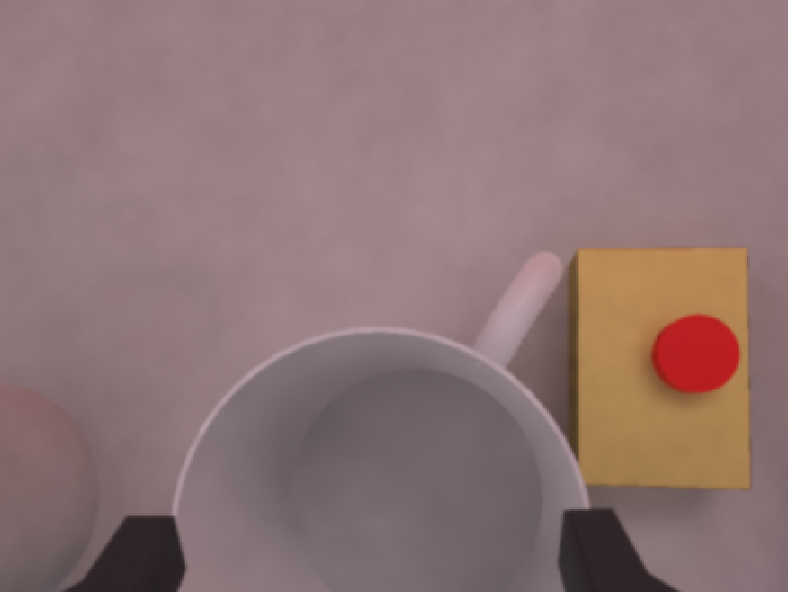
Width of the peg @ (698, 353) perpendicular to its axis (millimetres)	24
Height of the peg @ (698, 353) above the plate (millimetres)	9
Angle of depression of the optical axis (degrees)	78
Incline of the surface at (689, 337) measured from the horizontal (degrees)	0
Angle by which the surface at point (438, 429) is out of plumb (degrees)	90
